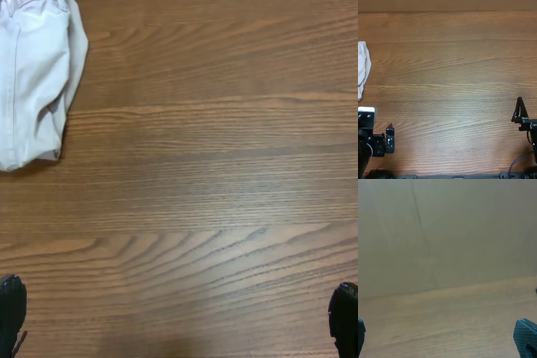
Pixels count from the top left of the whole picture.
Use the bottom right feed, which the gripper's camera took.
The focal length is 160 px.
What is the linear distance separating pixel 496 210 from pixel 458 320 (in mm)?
385

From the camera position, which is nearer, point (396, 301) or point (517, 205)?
point (517, 205)

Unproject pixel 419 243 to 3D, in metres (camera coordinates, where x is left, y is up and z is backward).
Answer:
(0.107, 0.095, -0.606)

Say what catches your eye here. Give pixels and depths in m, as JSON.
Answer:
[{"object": "brown cardboard wall", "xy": [430, 229], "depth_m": 0.584}]

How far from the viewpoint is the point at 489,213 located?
0.559m

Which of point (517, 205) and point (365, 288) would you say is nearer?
point (517, 205)

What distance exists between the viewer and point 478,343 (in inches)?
14.70

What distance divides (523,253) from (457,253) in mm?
245

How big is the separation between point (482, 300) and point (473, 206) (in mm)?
319

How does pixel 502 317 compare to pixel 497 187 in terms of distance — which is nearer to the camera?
pixel 502 317

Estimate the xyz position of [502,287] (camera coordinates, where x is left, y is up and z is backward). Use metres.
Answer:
(-0.195, -0.068, -0.585)

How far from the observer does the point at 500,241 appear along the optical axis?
59.5 cm

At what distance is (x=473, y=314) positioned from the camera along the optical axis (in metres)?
0.476

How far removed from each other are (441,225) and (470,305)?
0.296m

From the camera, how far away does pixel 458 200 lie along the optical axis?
546 mm

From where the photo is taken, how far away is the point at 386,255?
628 millimetres

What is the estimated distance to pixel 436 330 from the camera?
1.446 feet

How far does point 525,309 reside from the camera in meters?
0.450
